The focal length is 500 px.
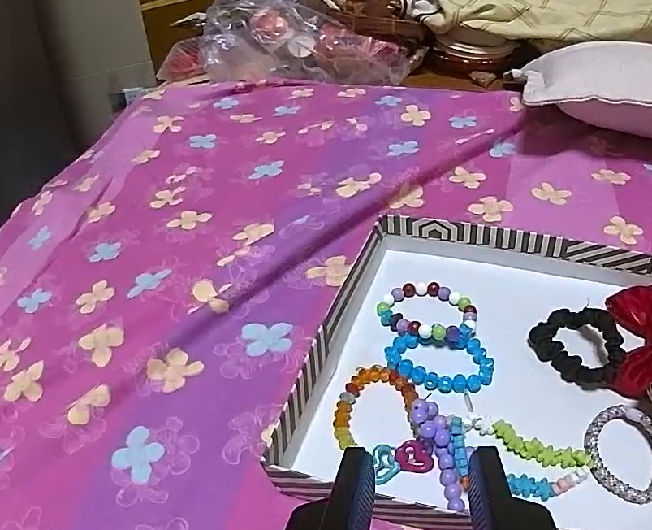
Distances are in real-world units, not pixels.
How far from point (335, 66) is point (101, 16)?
97.1cm

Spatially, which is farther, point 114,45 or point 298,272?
point 114,45

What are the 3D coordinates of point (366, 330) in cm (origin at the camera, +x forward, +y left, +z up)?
(35.1, -2.9, -4.6)

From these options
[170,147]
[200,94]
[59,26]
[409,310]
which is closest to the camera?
[409,310]

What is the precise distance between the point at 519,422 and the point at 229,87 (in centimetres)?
70.7

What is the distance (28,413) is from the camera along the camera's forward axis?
33.3 cm

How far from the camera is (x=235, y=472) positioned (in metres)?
0.281

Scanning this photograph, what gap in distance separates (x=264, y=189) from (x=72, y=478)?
347mm

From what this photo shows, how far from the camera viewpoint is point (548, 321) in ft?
1.064

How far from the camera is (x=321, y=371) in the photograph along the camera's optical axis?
12.19 inches

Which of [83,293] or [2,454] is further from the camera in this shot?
[83,293]

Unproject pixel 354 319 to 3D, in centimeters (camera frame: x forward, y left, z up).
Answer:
(35.9, -2.0, -3.9)

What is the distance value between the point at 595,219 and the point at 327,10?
664 millimetres

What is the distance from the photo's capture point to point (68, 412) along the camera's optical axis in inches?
12.75

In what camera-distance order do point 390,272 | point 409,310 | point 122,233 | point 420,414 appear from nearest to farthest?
1. point 420,414
2. point 409,310
3. point 390,272
4. point 122,233

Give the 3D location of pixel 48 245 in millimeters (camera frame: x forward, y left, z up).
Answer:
(529, 332, 34)

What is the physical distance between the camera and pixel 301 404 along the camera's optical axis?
0.929 ft

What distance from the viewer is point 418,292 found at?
1.215 ft

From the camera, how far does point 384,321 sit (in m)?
0.351

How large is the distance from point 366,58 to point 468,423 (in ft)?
2.352

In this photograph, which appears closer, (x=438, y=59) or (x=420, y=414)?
(x=420, y=414)

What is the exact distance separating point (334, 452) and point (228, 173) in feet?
1.274

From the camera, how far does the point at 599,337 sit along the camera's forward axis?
313 millimetres
